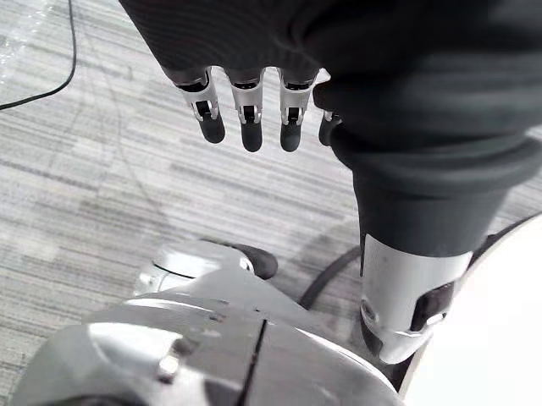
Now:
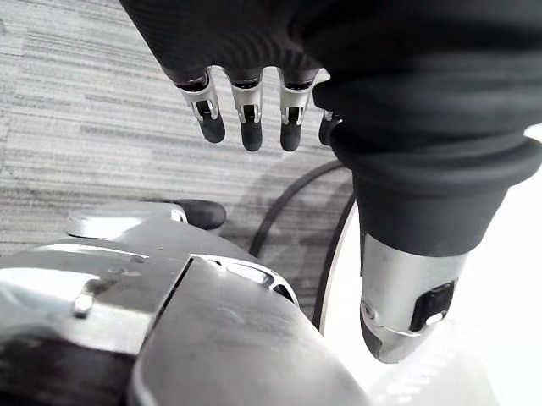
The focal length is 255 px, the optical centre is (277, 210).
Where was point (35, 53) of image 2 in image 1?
[150, 99]
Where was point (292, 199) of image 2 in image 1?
[347, 266]
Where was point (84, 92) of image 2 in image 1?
[180, 136]
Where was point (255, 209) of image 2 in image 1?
[307, 268]
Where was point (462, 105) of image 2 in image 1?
on the gripper
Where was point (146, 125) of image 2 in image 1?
[225, 171]
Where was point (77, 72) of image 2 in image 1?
[180, 119]
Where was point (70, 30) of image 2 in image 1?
hidden
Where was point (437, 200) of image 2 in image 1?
on the gripper
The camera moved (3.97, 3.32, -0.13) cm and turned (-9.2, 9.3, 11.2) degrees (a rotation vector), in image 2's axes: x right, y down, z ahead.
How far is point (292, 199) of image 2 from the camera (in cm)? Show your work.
Same point in image 1: (347, 266)
Lens distortion: small
With the camera's turn undone = (347, 266) rotated by (9.2, -9.3, -11.2) degrees = (308, 213)
Shift in x = 308 - 292 = 16 px
Pixels from centre = 308 - 277 = 31 px
Depth = (focal length · move right - pixels from centre · move ahead) / shift = (255 · 3.97 - 31 · (-0.13)) / 16 = (1012.35 - (-4.03)) / 16 = 1016.38 / 16 = 63.5 cm
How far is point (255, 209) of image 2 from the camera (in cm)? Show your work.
Same point in image 1: (307, 268)
Lens distortion: small
With the camera's turn undone = (307, 268) rotated by (9.2, -9.3, -11.2) degrees = (272, 223)
Shift in x = 272 - 255 = 17 px
Pixels from centre = 272 - 277 = -5 px
Depth = (focal length · move right - pixels from centre · move ahead) / shift = (255 · 3.97 - (-5) · (-0.13)) / 17 = (1012.35 - 0.65) / 17 = 1011.7 / 17 = 59.5 cm
